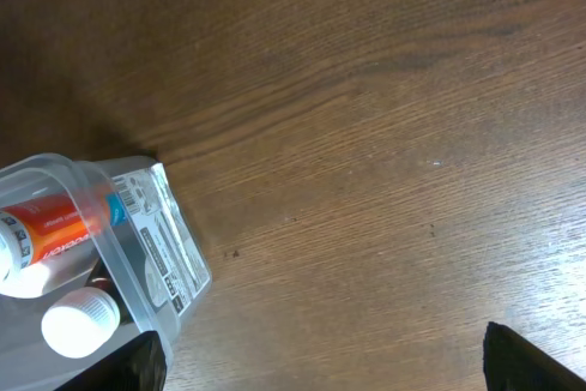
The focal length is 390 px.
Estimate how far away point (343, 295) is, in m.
0.29
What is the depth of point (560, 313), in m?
0.27
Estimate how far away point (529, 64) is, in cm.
22.9
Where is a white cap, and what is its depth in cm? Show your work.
Pixel: (80, 319)
Endpoints: (58, 299), (102, 343)
Size in pixels = √((102 - 58)² + (343 - 299)²) = 62 px
Real size ≈ 2.9 cm
Depth = focal length × real size / size in pixels = 390 × 2.9 / 62 = 18.2 cm
